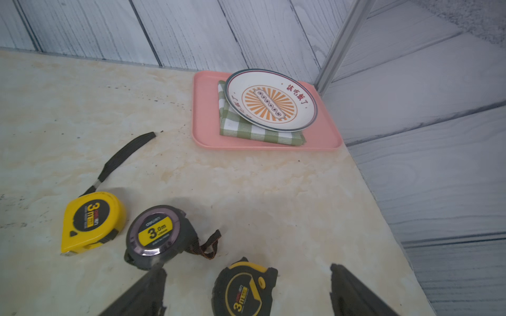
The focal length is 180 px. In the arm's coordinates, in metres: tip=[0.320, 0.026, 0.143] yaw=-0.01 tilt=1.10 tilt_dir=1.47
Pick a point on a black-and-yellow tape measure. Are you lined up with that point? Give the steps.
Black-and-yellow tape measure: at (244, 290)
Going straight down, the gripper lands at: (232, 285)
Error right in the picture ≈ 0.012 m
Error up in the picture ≈ -0.003 m
Picture right, in the arm's axes = (cos(yaw), sin(yaw)) = (cos(-0.01), sin(-0.01)) = (1.000, -0.010)
Picture up, in the arm's axes = (-sin(yaw), cos(yaw)) = (0.010, 1.000)
Move = error right × picture right + error up × picture up = 0.012 × (1.000, -0.010) + (-0.003) × (0.010, 1.000) = (0.012, -0.003) m
Goal = tip + move = (0.320, 0.026) + (0.012, -0.003) = (0.332, 0.023) m
Length of the move = √(0.012² + (-0.003)²) = 0.012 m
Lined up (within 0.02 m)? 0.012 < 0.02, so yes
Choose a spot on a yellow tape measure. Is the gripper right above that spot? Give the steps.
Yellow tape measure: at (93, 221)
Going straight down, the gripper lands at: (232, 285)
Error right in the picture ≈ -0.155 m
Error up in the picture ≈ 0.053 m
Picture right, in the arm's axes = (cos(yaw), sin(yaw)) = (cos(-0.01), sin(-0.01)) = (1.000, -0.010)
Picture up, in the arm's axes = (-sin(yaw), cos(yaw)) = (0.010, 1.000)
Move = error right × picture right + error up × picture up = -0.155 × (1.000, -0.010) + 0.053 × (0.010, 1.000) = (-0.154, 0.055) m
Goal = tip + move = (0.320, 0.026) + (-0.154, 0.055) = (0.166, 0.081) m
Length of the move = √((-0.154)² + 0.055²) = 0.164 m
Lined up (within 0.02 m)? 0.164 ≥ 0.02, so no
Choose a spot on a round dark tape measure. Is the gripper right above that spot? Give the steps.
Round dark tape measure: at (158, 235)
Going straight down, the gripper lands at: (232, 285)
Error right in the picture ≈ -0.079 m
Error up in the picture ≈ 0.039 m
Picture right, in the arm's axes = (cos(yaw), sin(yaw)) = (cos(-0.01), sin(-0.01)) = (1.000, -0.010)
Picture up, in the arm's axes = (-sin(yaw), cos(yaw)) = (0.010, 1.000)
Move = error right × picture right + error up × picture up = -0.079 × (1.000, -0.010) + 0.039 × (0.010, 1.000) = (-0.079, 0.040) m
Goal = tip + move = (0.320, 0.026) + (-0.079, 0.040) = (0.241, 0.066) m
Length of the move = √((-0.079)² + 0.040²) = 0.089 m
Lined up (within 0.02 m)? 0.089 ≥ 0.02, so no
